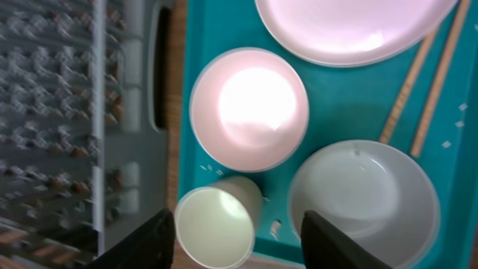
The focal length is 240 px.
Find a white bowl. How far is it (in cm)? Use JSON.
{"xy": [249, 107], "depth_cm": 27.8}
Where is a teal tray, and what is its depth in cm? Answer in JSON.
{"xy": [351, 93], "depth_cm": 24.8}
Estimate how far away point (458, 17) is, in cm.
21.5
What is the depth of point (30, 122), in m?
0.367
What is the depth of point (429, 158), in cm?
23.1
